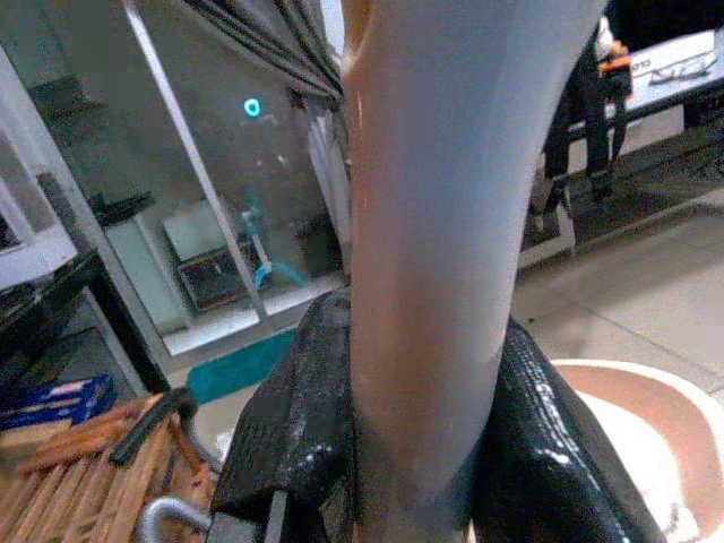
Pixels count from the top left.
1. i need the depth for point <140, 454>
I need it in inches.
28.6in.
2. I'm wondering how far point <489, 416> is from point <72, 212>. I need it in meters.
1.542m.
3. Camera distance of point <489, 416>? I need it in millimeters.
62mm.
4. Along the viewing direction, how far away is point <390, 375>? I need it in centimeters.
5.8cm.
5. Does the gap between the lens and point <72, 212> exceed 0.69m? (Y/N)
Y.
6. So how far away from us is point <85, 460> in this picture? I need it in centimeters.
75.0cm.
